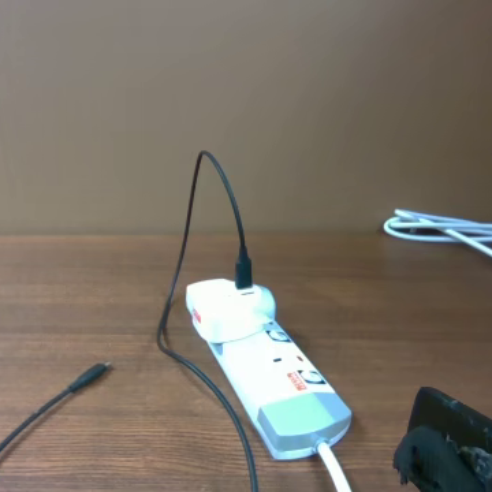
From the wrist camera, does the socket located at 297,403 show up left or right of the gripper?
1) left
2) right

2

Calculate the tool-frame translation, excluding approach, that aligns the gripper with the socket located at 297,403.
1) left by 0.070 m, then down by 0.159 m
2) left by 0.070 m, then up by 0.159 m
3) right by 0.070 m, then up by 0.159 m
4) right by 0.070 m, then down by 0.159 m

4

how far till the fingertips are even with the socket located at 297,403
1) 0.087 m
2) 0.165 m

2

